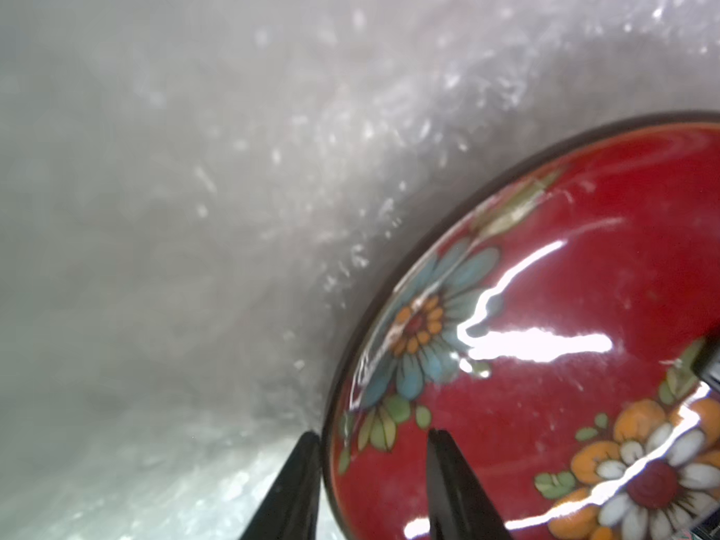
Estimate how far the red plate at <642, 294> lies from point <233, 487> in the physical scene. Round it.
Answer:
~0.14 m.
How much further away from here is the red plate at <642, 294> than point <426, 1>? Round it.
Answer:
~0.05 m.
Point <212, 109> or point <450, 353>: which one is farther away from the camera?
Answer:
Point <450, 353>.
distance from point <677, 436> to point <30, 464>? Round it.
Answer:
~0.21 m.
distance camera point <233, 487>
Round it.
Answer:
~0.11 m.
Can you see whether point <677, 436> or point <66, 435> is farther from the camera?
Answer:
Point <677, 436>.
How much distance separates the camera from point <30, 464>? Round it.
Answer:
~0.07 m.
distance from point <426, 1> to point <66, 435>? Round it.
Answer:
~0.11 m.
